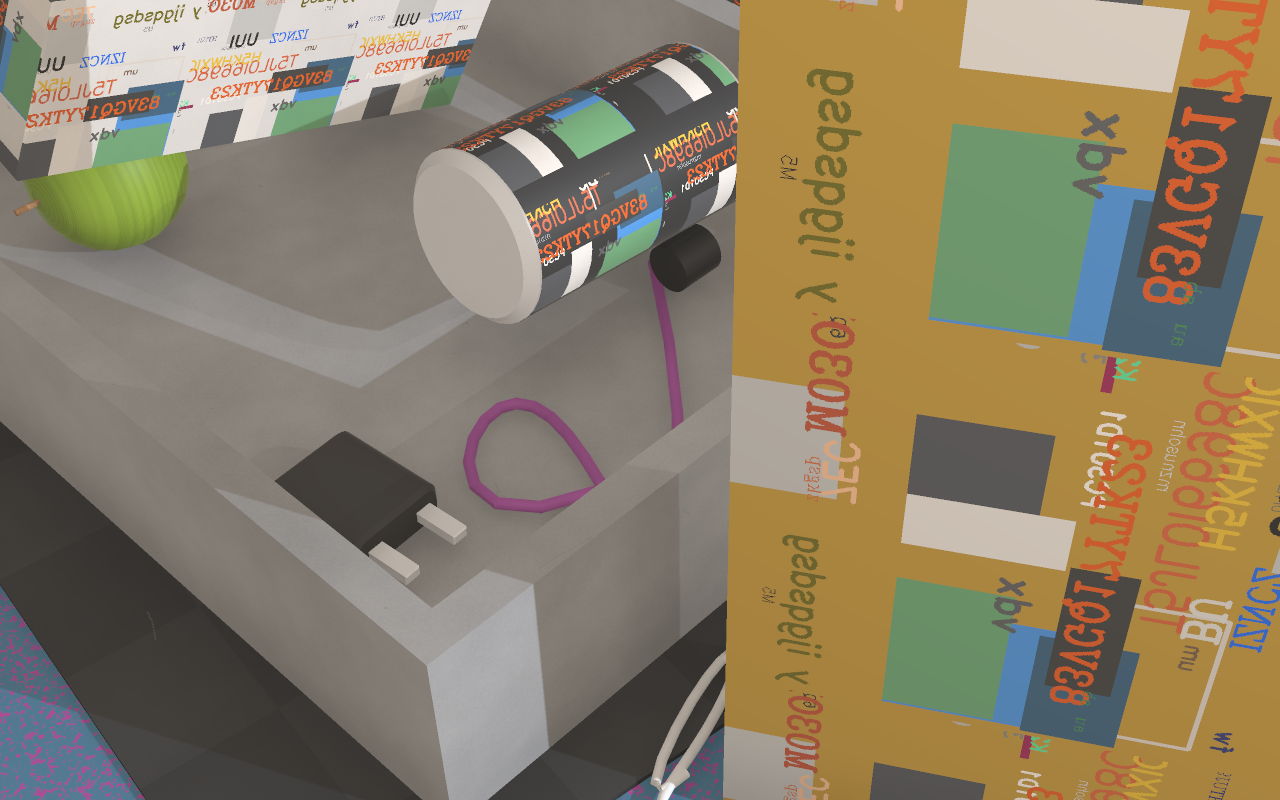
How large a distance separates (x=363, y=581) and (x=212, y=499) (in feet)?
0.20

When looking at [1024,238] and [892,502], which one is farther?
[892,502]

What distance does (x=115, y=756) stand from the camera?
1.713 ft

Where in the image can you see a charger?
(369, 501)

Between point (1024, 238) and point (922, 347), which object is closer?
point (1024, 238)

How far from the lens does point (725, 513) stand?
53.0 centimetres

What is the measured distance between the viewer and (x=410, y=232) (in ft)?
2.30

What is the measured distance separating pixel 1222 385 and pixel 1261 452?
20 millimetres

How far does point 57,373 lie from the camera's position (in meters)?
0.55

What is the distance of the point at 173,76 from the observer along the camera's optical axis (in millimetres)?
622

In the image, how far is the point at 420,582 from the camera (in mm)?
564

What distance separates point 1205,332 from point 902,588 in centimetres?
10.7

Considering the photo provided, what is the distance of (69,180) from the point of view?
2.135 feet

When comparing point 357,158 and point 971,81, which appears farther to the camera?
point 357,158

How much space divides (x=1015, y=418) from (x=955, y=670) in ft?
0.29

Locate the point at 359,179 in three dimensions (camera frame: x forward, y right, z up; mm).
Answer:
(727, -118, 93)

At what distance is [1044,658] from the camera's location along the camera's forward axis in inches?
16.71

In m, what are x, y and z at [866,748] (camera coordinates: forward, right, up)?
(0.467, 0.061, -0.094)
